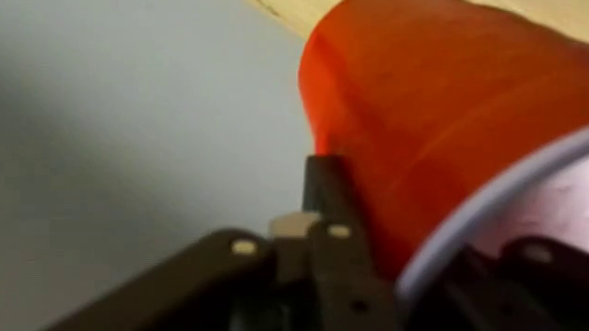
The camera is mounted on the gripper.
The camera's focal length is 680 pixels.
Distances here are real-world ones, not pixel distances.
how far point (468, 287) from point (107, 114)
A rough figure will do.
~838 millimetres
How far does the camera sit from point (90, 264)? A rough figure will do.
~860 millimetres
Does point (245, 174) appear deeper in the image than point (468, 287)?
Yes
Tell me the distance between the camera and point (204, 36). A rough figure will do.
~905 millimetres
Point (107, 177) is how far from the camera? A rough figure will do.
~879 millimetres
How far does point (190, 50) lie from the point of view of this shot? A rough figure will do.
~903 millimetres
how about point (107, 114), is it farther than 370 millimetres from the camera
Yes
